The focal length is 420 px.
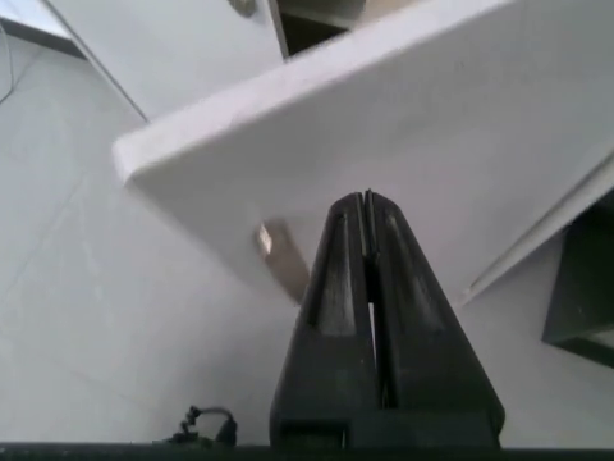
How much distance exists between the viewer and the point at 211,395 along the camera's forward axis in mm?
877

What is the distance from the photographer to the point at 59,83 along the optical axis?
119.4cm

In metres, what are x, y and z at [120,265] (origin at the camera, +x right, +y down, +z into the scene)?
(-0.427, 0.081, 0.994)

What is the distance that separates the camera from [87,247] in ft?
3.372

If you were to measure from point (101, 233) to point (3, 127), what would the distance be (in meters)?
0.497

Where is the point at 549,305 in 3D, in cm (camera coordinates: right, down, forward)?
(47.8, 14.8, 79.4)

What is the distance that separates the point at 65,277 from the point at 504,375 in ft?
3.225

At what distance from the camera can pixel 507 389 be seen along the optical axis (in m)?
0.761

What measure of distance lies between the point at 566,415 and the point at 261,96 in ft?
2.737

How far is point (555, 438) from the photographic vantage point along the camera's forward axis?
718mm

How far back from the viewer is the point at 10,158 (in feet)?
3.854

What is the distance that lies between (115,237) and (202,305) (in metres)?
0.288

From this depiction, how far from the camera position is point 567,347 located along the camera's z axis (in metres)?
0.756

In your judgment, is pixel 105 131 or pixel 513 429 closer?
pixel 513 429

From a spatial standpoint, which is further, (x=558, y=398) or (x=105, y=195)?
(x=105, y=195)

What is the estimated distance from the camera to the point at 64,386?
0.947m

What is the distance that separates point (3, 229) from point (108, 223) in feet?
0.940

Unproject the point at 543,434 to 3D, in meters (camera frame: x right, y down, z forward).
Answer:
(0.424, 0.367, 0.723)

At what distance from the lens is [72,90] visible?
118.2cm

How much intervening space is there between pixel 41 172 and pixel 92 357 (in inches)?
20.48
